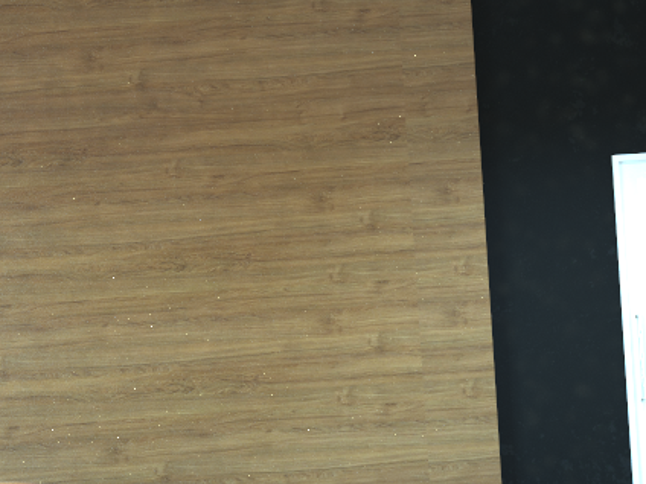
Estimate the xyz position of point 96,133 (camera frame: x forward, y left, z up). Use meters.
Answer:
(7.84, 1.32, 0.64)

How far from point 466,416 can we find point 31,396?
2544mm

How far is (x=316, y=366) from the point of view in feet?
25.9

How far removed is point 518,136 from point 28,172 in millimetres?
2896

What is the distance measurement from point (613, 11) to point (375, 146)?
163 centimetres

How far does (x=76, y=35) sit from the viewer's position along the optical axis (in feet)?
25.8

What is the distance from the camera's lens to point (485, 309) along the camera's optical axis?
7.99m

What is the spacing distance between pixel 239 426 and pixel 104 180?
165 cm

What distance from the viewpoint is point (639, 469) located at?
812 cm

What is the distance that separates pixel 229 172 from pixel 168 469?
5.81 feet

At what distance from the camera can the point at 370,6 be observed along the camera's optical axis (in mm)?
8020

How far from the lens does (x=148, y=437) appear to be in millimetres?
7781

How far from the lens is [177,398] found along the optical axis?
7807 millimetres

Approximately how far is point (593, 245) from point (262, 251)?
1951 millimetres

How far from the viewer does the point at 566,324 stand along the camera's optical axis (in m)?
8.13

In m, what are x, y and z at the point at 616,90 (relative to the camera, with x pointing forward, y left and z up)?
(8.22, -1.71, 0.89)

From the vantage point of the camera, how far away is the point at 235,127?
26.0 feet

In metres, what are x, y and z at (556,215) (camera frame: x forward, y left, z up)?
(8.16, -1.36, 0.15)
